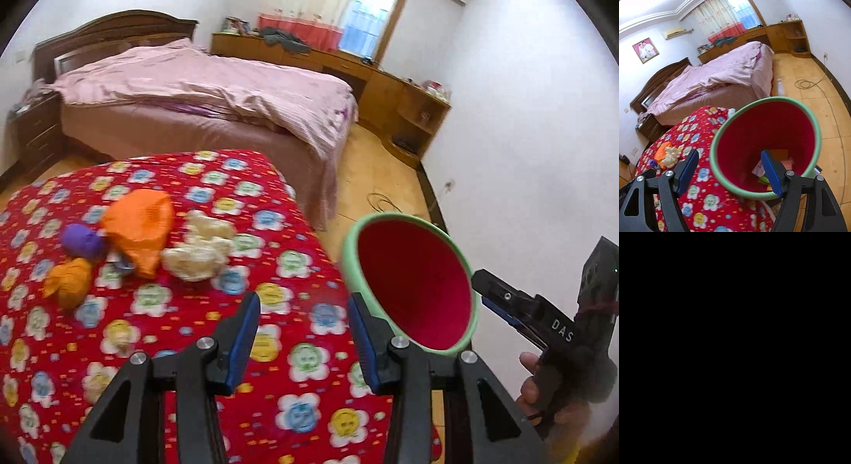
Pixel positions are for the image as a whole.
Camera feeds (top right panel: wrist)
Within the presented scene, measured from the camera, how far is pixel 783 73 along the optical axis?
1538 millimetres

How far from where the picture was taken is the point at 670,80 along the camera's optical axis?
2215 mm

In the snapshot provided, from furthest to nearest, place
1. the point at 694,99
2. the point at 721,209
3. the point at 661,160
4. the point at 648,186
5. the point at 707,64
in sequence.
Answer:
the point at 707,64 → the point at 694,99 → the point at 661,160 → the point at 721,209 → the point at 648,186

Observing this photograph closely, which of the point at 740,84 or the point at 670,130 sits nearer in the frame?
the point at 670,130

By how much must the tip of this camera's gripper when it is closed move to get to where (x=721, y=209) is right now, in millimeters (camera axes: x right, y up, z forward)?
(-19, -126, 20)

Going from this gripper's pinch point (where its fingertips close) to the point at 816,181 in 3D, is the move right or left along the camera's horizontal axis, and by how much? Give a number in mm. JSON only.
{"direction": "right", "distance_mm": 67}

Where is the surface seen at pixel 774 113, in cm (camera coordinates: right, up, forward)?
(11.1, 0.7, 30.0)

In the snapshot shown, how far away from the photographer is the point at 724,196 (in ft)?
0.550

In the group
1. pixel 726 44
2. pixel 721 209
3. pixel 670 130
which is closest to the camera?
pixel 721 209

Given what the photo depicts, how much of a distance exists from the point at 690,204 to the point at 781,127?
12.93 inches

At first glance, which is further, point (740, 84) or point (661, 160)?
point (740, 84)

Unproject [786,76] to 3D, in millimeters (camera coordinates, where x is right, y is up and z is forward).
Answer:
(780, 598, 1451)

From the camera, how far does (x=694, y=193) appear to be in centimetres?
19.4

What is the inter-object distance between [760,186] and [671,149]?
1.086 ft

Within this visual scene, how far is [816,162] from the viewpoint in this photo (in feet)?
0.453

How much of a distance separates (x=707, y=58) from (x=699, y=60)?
0.312m

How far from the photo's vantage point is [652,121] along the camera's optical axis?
5.211ft

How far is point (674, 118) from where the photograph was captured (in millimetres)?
1358

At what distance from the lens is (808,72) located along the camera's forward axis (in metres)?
1.294

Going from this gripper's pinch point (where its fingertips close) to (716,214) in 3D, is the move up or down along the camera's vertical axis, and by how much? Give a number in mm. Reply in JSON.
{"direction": "down", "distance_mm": 138}

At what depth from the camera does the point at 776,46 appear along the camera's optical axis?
7.274 feet

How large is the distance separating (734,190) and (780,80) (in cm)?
157.0

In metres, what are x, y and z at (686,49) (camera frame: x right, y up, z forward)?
(-1.469, 2.096, 2.767)

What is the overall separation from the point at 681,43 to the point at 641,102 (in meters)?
2.224

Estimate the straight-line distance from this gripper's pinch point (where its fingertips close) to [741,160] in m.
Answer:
0.247

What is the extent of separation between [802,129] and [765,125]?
12.2cm
